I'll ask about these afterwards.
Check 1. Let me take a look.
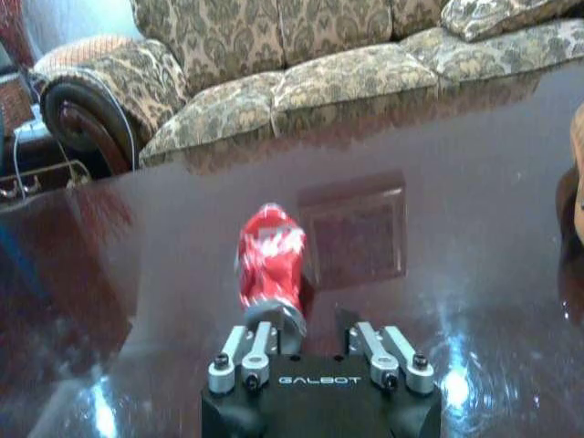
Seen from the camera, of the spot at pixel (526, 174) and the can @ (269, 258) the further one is the spot at pixel (526, 174).
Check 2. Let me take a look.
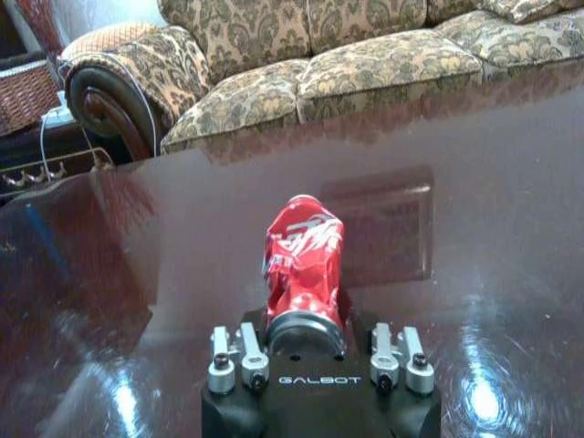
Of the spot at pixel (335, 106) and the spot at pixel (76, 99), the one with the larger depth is the spot at pixel (76, 99).
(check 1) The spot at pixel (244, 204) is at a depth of 46.5 centimetres.
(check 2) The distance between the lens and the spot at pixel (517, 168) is 33.0 centimetres.
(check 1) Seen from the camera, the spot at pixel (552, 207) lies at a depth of 31.5 centimetres.
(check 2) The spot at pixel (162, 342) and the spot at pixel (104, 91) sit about 106.0 centimetres from each other.
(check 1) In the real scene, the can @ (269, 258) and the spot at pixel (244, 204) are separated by 20.9 centimetres, point to point.
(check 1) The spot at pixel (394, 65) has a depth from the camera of 102.6 centimetres.
